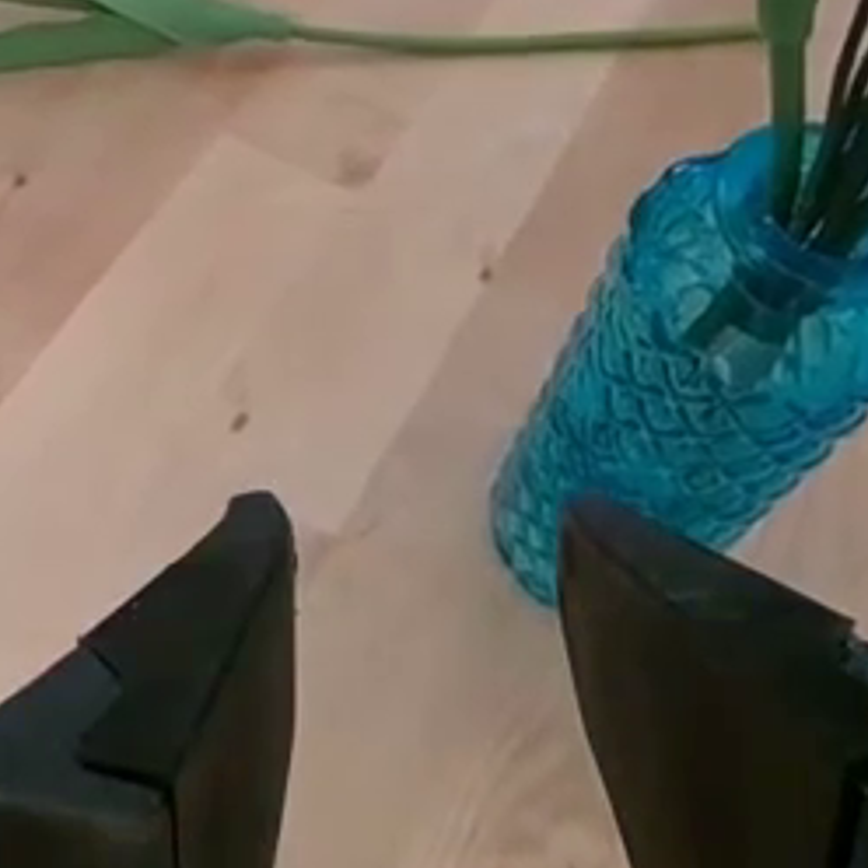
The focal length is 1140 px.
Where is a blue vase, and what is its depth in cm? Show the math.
Pixel: (715, 407)
Edges: (575, 319), (831, 449)
Size in the image = √((831 − 575)² + (449 − 319)²) = 287 px
Physical size ≈ 5.1 cm
Depth = focal length × physical size ÷ size in the image = 1140 × 5.1 ÷ 287 = 20.3 cm
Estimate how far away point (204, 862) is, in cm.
6.8
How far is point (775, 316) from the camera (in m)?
0.18
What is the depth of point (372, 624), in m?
0.28
